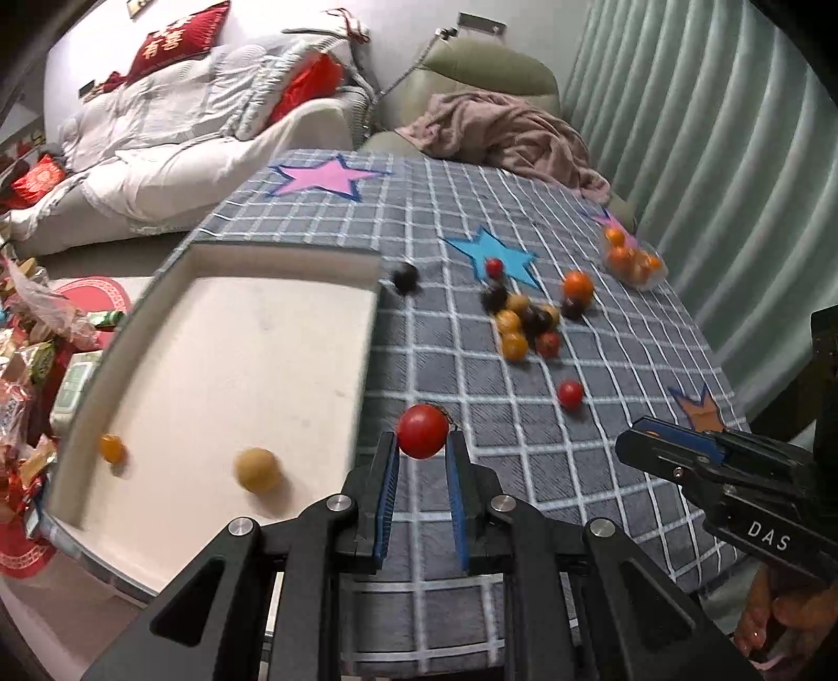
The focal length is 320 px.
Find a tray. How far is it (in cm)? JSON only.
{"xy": [220, 252], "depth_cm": 26.5}
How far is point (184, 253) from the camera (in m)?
0.244
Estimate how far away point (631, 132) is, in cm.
83.6
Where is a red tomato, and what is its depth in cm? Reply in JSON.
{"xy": [422, 431], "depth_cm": 11.6}
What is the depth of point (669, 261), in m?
0.768
